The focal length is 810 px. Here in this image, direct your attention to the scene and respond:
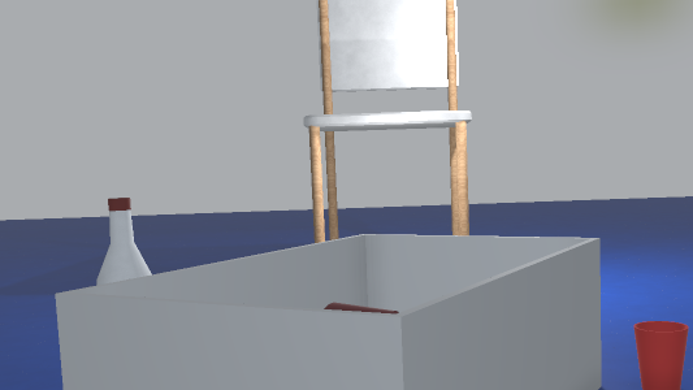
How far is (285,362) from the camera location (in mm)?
703

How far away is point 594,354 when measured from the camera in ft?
3.68

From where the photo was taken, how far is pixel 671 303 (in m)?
1.74

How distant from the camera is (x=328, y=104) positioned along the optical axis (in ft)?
8.20

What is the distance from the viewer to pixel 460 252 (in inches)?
49.36

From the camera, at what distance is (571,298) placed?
102.6 cm

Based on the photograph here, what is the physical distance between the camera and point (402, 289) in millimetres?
1314

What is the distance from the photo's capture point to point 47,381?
1.37 metres

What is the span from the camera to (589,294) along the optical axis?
1.10 metres
